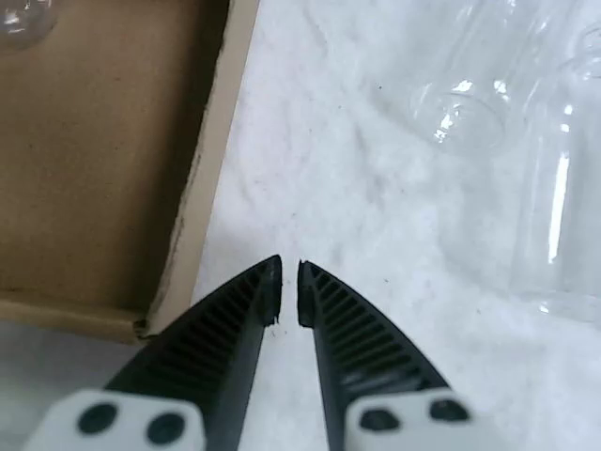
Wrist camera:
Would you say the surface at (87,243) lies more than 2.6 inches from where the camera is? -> Yes
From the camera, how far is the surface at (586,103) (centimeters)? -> 18.8 centimeters
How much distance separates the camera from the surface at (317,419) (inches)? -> 5.9 inches
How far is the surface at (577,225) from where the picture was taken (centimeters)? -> 17.3 centimeters
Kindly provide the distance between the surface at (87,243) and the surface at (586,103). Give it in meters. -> 0.215 meters
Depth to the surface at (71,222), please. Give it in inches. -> 6.2 inches
